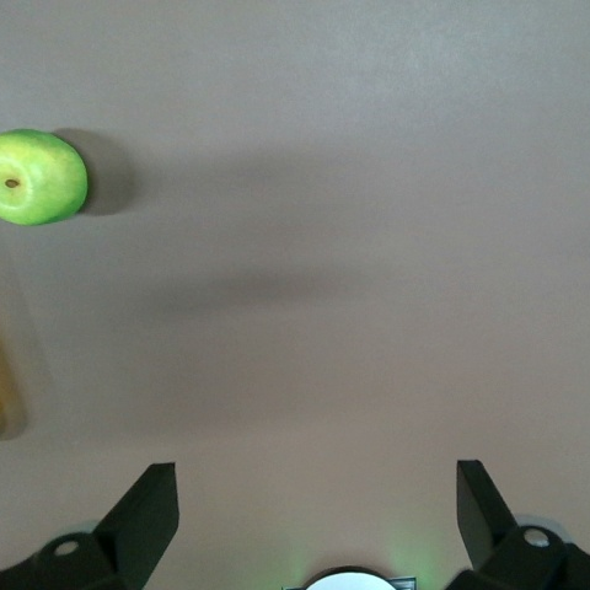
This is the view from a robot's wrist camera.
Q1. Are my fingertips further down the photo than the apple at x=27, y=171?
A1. yes

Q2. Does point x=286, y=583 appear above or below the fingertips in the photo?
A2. below

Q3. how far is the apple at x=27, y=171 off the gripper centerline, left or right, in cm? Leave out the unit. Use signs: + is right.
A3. -24.3

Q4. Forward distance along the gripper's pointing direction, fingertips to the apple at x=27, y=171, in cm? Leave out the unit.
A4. 23.1

